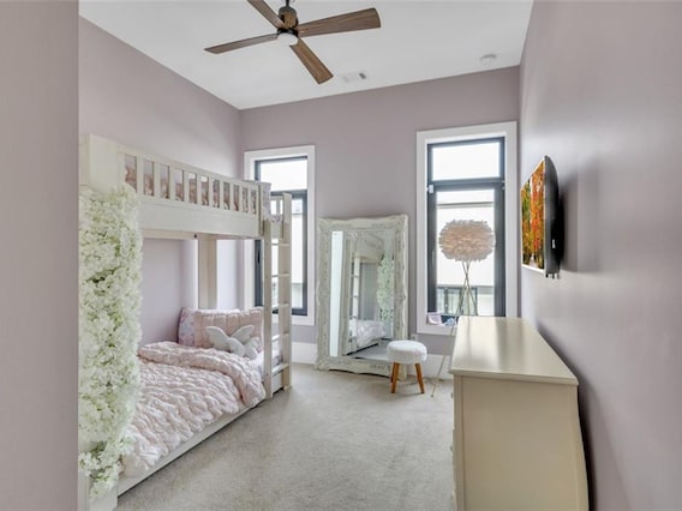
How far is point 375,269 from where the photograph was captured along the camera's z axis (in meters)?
4.08

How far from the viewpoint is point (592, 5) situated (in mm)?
1275

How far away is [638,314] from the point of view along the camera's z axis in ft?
2.98

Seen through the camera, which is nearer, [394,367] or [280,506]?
[280,506]

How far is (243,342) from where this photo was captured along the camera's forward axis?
352 cm

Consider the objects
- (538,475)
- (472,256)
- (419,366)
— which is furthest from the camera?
(419,366)

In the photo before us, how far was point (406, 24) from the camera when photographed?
2969mm

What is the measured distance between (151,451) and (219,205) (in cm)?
167

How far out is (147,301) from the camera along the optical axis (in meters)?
3.49

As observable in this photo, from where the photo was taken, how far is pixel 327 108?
169 inches

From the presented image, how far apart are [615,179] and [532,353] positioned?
891 millimetres

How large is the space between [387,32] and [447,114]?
111 cm

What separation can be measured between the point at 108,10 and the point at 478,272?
381 centimetres

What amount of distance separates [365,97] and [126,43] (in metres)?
2.26

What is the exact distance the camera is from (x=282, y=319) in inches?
143

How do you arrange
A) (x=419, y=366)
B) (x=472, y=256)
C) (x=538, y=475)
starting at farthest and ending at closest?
(x=419, y=366)
(x=472, y=256)
(x=538, y=475)

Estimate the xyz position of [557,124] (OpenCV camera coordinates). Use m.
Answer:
(1.03, -0.63, 1.81)

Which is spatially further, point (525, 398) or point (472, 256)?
point (472, 256)

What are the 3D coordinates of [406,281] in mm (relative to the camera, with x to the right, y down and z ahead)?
(677, 267, 3941)

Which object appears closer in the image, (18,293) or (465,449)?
(18,293)

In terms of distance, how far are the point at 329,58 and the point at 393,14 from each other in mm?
788

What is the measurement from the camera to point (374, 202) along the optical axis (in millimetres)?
4132

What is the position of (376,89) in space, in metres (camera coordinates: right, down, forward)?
(0.38, -1.78, 4.10)
